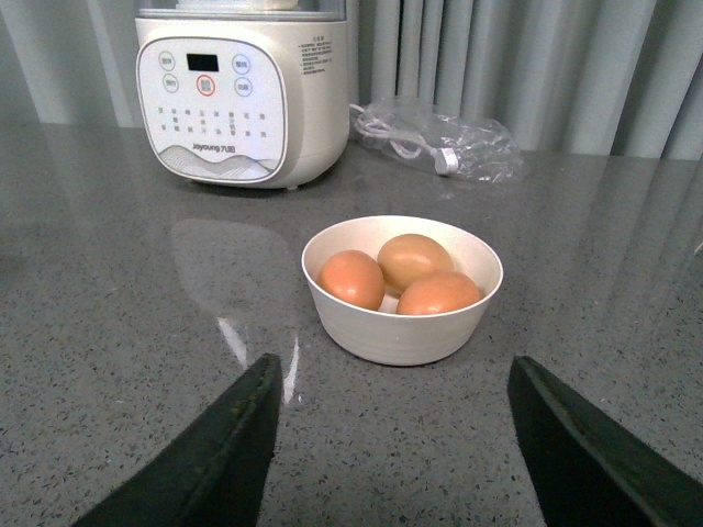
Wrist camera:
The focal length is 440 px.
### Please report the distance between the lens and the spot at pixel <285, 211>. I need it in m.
0.441 metres.

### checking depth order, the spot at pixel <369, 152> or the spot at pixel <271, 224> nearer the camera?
The spot at pixel <271, 224>.

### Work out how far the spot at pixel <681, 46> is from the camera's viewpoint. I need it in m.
0.573 metres.

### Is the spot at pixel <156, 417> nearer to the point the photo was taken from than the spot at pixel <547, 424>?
Nope.

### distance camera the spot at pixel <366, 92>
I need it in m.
0.664 metres.

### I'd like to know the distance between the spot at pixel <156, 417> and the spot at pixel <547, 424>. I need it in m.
0.195 metres.

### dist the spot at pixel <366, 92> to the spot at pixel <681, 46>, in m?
0.424 metres.

